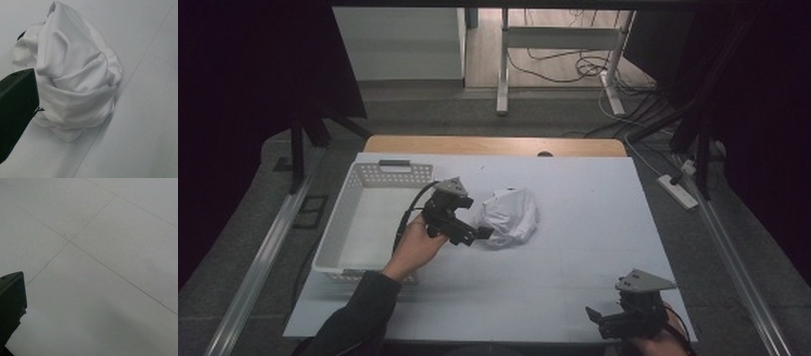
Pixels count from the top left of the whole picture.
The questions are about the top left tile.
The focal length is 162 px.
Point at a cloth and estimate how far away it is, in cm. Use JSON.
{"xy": [72, 81], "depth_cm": 13.5}
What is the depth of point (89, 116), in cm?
16.0
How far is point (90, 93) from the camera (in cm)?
14.1
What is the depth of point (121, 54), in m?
0.273
